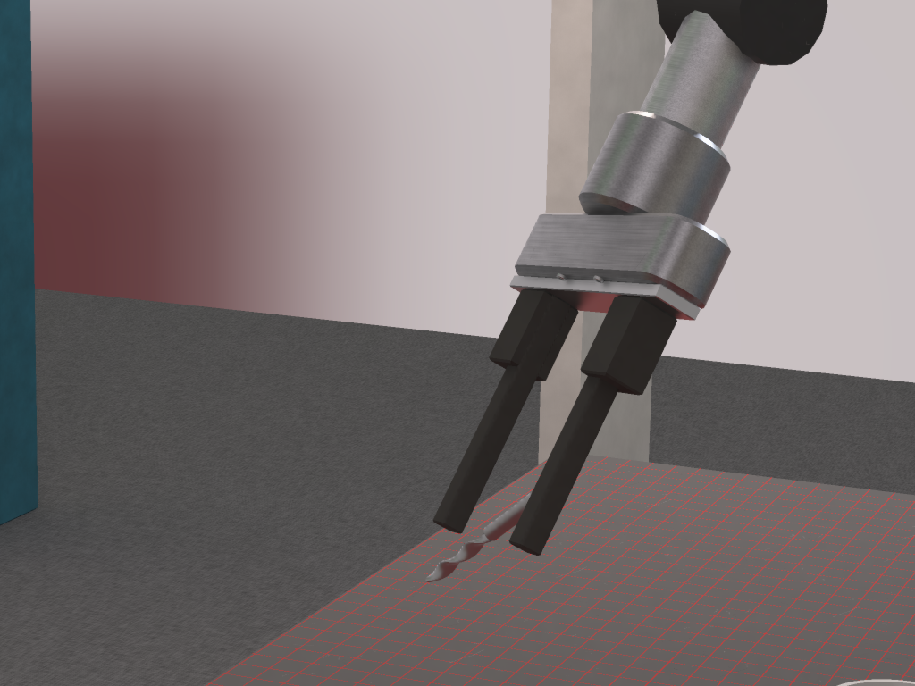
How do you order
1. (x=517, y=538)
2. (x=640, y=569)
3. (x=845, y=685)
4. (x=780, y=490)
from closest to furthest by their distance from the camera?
1. (x=517, y=538)
2. (x=845, y=685)
3. (x=640, y=569)
4. (x=780, y=490)

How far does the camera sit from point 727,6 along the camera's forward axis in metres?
1.082

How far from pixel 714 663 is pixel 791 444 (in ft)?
12.674

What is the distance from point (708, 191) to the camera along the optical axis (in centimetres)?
108.3

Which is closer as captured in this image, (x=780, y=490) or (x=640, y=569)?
(x=640, y=569)

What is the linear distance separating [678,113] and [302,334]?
5.119m

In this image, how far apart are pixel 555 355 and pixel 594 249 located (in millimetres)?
64

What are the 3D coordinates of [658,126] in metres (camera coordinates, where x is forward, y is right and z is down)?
(1.076, 0.087, -0.094)

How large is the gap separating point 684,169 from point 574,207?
5.549ft

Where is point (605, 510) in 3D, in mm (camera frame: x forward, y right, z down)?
(1684, 100, 114)

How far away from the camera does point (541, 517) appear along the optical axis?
3.391 feet

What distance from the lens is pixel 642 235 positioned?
1.047m

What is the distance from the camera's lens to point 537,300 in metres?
1.116

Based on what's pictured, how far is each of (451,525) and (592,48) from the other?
66.19 inches

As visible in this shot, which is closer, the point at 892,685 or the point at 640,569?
the point at 892,685

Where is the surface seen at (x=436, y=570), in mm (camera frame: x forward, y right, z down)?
(1091, -9, 100)

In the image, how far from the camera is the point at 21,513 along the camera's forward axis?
14.963 feet

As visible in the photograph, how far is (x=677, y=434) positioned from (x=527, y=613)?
3829mm

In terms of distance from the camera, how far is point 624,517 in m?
1.668

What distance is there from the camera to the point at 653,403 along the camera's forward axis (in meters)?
5.543

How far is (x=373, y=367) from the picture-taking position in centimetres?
583.4

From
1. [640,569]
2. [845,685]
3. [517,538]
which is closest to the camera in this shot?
[517,538]

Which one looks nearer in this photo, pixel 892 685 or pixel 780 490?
pixel 892 685
